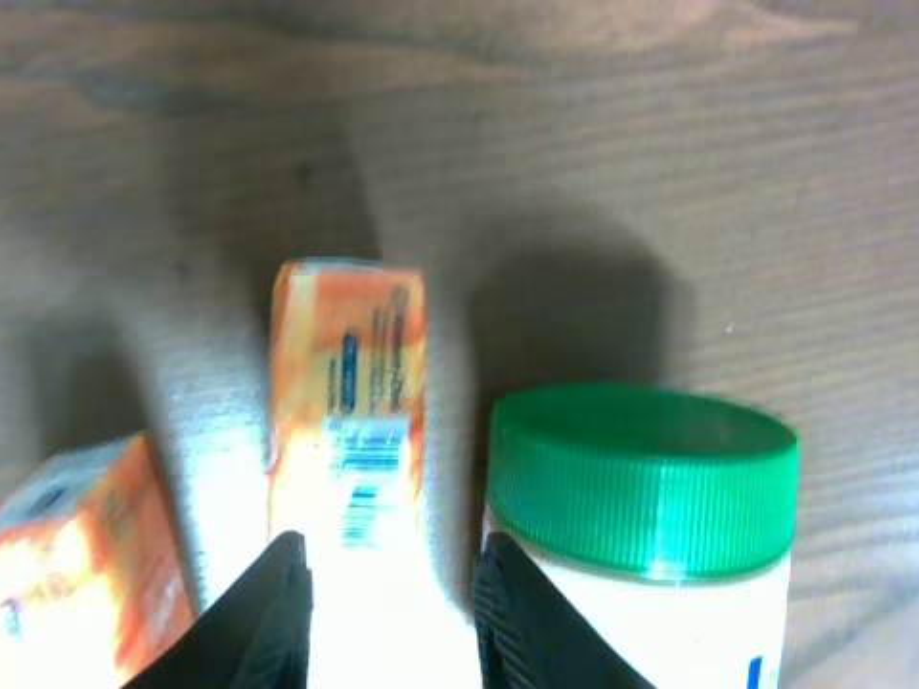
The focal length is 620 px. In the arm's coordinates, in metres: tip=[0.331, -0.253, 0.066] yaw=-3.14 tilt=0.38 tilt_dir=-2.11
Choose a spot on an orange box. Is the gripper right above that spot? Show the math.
Orange box: pixel (69, 600)
Where the gripper would land: (359, 510)
Error right in the picture ≈ -0.051 m
Error up in the picture ≈ -0.014 m
Picture right, in the arm's axes = (cos(yaw), sin(yaw)) = (cos(-3.14), sin(-3.14)) = (-1.000, -0.002)
Picture up, in the arm's axes = (-sin(yaw), cos(yaw)) = (0.002, -1.000)
Move = error right * picture right + error up * picture up = -0.051 * (-1.000, -0.002) + (-0.014) * (0.002, -1.000) = (0.051, 0.014) m
Goal = tip + move = (0.331, -0.253) + (0.051, 0.014) = (0.382, -0.239) m
Distance to move = sqrt(0.051^2 + 0.014^2) = 0.053 m
Lined up (within 0.02 m)? 0.053 >= 0.02, so no
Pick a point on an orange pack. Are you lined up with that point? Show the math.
Orange pack: pixel (347, 356)
Where the gripper would land: (359, 510)
Error right in the picture ≈ -0.003 m
Error up in the picture ≈ 0.029 m
Picture right, in the arm's axes = (cos(yaw), sin(yaw)) = (cos(-3.14), sin(-3.14)) = (-1.000, -0.002)
Picture up, in the arm's axes = (-sin(yaw), cos(yaw)) = (0.002, -1.000)
Move = error right * picture right + error up * picture up = -0.003 * (-1.000, -0.002) + 0.029 * (0.002, -1.000) = (0.003, -0.029) m
Goal = tip + move = (0.331, -0.253) + (0.003, -0.029) = (0.334, -0.282) m
Distance to move = sqrt(0.003^2 + (-0.029)^2) = 0.029 m
Lined up (within 0.02 m)? 0.029 >= 0.02, so no
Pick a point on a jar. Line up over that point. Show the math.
Jar: pixel (644, 481)
Where the gripper would land: (359, 510)
Error right in the picture ≈ 0.052 m
Error up in the picture ≈ 0.006 m
Picture right, in the arm's axes = (cos(yaw), sin(yaw)) = (cos(-3.14), sin(-3.14)) = (-1.000, -0.002)
Picture up, in the arm's axes = (-sin(yaw), cos(yaw)) = (0.002, -1.000)
Move = error right * picture right + error up * picture up = 0.052 * (-1.000, -0.002) + 0.006 * (0.002, -1.000) = (-0.052, -0.006) m
Goal = tip + move = (0.331, -0.253) + (-0.052, -0.006) = (0.279, -0.259) m
Distance to move = sqrt((-0.052)^2 + (-0.006)^2) = 0.052 m
Lined up before the move (within 0.02 m)? 0.052 >= 0.02, so no
